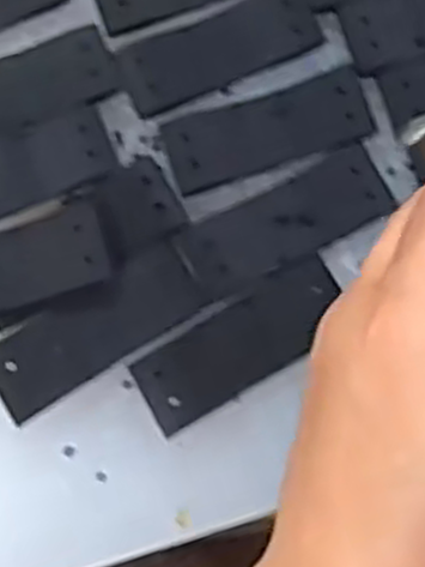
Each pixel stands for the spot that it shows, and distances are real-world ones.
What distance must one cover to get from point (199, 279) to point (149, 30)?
84mm

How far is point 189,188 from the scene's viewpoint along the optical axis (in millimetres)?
291

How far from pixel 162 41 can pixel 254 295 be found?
88 mm

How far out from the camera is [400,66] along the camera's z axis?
11.71 inches

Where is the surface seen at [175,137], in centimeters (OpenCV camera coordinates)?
(-1.2, -4.6, 28.9)

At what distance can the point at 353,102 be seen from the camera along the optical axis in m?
0.29

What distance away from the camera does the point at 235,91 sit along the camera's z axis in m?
0.30

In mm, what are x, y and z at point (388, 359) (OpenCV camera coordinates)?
(39, 16, 212)

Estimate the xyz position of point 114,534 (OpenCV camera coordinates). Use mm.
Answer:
(-29, 71, 282)

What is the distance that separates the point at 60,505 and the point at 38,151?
106 millimetres

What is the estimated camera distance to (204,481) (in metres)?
0.28

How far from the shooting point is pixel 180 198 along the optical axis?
0.29 meters

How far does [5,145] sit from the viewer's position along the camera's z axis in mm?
289

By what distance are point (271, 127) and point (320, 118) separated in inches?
0.64

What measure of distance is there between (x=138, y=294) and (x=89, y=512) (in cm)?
6.4

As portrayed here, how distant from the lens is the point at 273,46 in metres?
0.30

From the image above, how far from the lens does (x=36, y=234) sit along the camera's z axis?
0.28 metres
